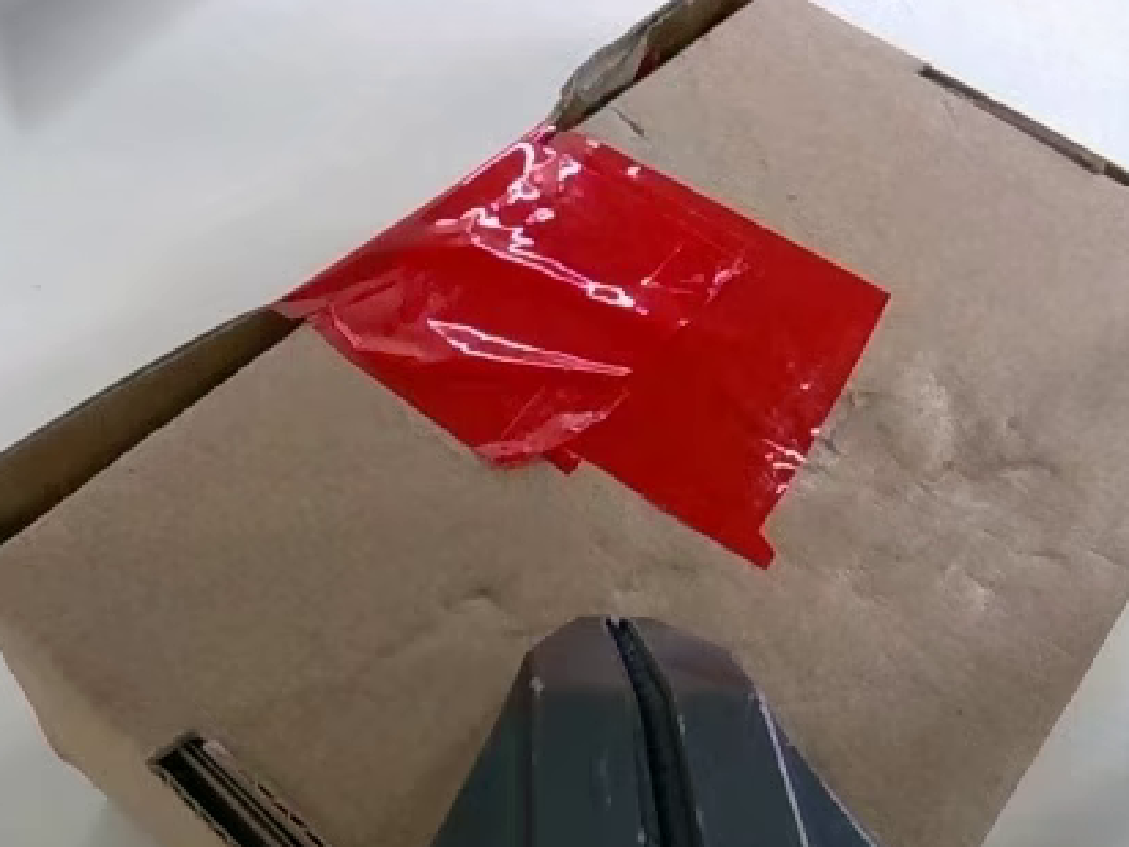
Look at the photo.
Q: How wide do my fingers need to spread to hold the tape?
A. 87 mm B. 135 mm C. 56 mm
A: C
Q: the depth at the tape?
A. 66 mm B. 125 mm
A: B
